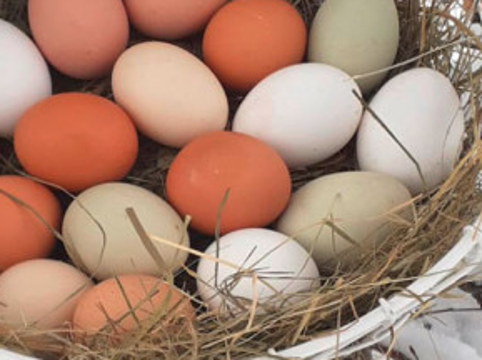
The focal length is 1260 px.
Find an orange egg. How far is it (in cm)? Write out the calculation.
Position in the image: (75, 140)
Endpoints: (14, 137), (137, 144)
Apparent size = sqrt((137 - 14)^2 + (144 - 137)^2) = 123 px
Real size ≈ 5.5 cm
Distance from the camera = focal length * real size / apparent size = 1260 * 5.5 / 123 = 56.3 cm
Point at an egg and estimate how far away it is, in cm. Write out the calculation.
Position in the image: (346, 215)
Endpoints: (279, 230), (411, 197)
Apparent size = sqrt((411 - 279)^2 + (230 - 197)^2) = 136 px
Real size ≈ 5.8 cm
Distance from the camera = focal length * real size / apparent size = 1260 * 5.8 / 136 = 53.7 cm
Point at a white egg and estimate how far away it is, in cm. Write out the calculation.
Position in the image: (302, 112)
Endpoints: (234, 122), (364, 104)
Apparent size = sqrt((364 - 234)^2 + (122 - 104)^2) = 131 px
Real size ≈ 6.0 cm
Distance from the camera = focal length * real size / apparent size = 1260 * 6.0 / 131 = 57.7 cm
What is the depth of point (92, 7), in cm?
59.2
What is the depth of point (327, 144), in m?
0.582
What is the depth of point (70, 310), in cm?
51.9
